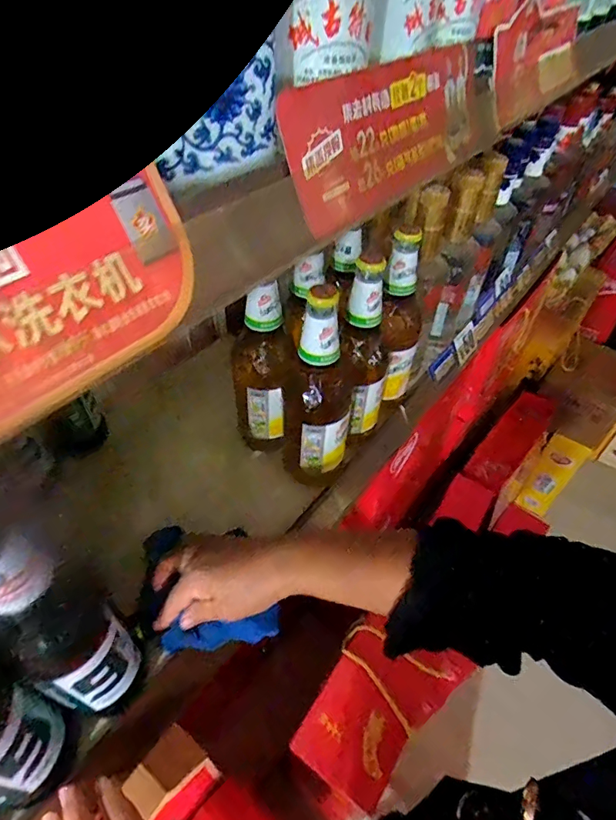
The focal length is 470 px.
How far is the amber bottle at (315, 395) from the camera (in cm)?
47.8
